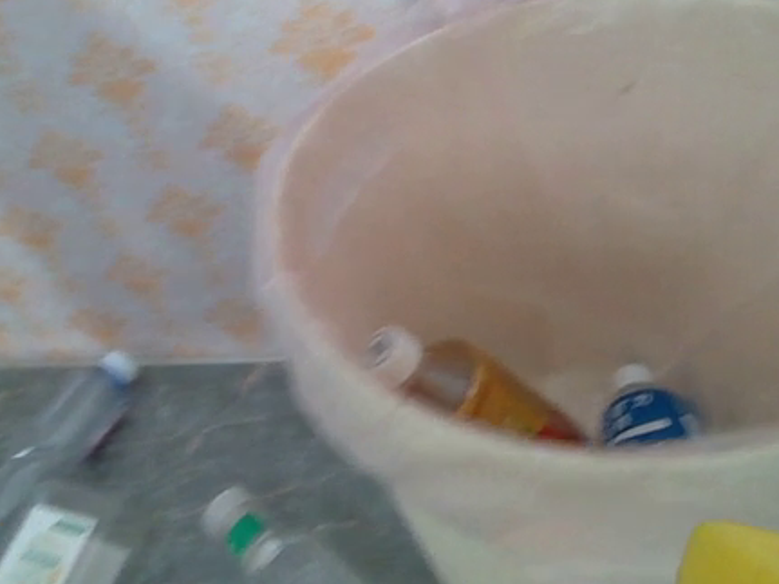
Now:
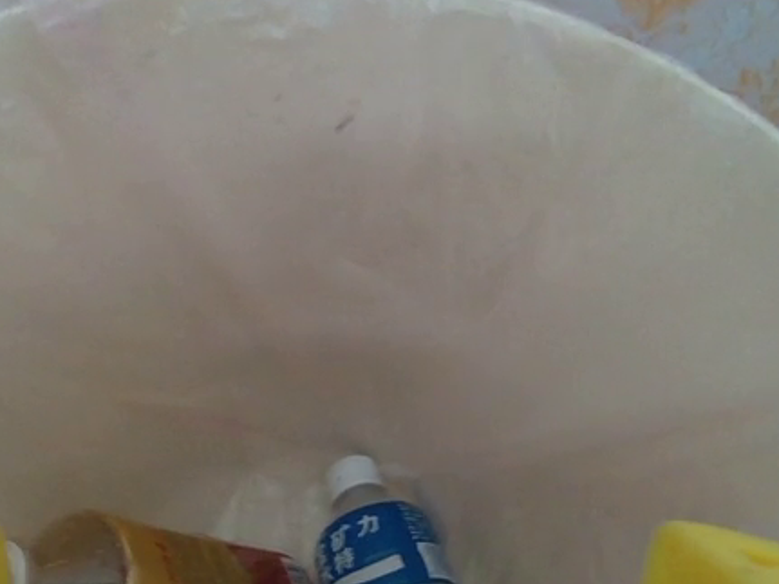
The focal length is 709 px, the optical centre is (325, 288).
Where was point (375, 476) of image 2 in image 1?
[648, 378]
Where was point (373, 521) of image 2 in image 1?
[646, 398]
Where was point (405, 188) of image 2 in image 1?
[671, 129]
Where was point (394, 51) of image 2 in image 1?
[661, 35]
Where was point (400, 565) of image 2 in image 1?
[665, 425]
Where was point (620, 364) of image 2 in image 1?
out of view
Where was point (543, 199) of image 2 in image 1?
[769, 122]
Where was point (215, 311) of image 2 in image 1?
[534, 224]
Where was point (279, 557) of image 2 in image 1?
[570, 419]
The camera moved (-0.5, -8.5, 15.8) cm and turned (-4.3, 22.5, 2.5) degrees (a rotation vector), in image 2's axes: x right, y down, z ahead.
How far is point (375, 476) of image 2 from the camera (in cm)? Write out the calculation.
Same point in image 1: (648, 378)
Lens distortion: small
Without the rotation = (648, 378) rotated by (4.3, -22.5, -2.5) degrees = (351, 311)
Disparity in y = 311 − 476 = -165 px
Pixels from centre = 311 − 288 = 23 px
Depth = (focal length × move down − pixels from centre × move ahead) / disparity = (709 × (-8.5) − 23 × 15.8) / (-165) = (-6026.5 − 363.4) / (-165) = -6389.9 / (-165) = 38.7 cm
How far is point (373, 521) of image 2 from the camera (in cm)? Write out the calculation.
Same point in image 1: (646, 398)
Lens distortion: small
Without the rotation = (646, 398) rotated by (4.3, -22.5, -2.5) degrees = (350, 329)
Disparity in y = 329 − 521 = -192 px
Pixels from centre = 329 − 288 = 41 px
Depth = (focal length × move down − pixels from centre × move ahead) / disparity = (709 × (-8.5) − 41 × 15.8) / (-192) = (-6026.5 − 647.8) / (-192) = -6674.3 / (-192) = 34.8 cm
